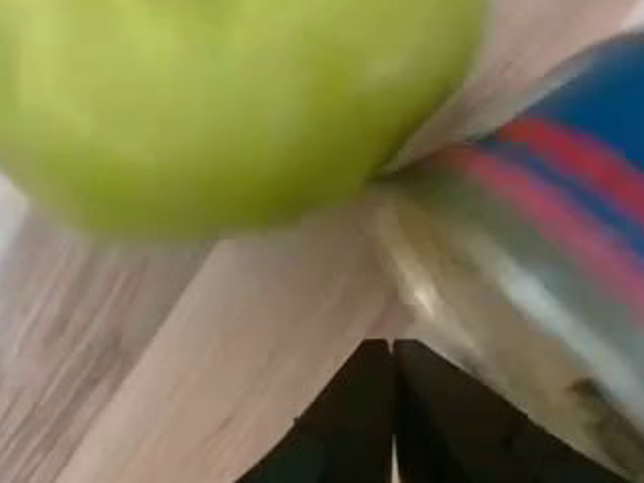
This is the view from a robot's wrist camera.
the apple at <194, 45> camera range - 6 centimetres.
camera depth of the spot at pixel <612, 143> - 7 centimetres.
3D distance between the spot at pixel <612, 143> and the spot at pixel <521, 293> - 2 centimetres.
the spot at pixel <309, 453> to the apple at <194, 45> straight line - 4 centimetres.
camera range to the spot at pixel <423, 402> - 8 centimetres.
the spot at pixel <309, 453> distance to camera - 7 centimetres.
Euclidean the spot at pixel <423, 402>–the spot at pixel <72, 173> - 5 centimetres.
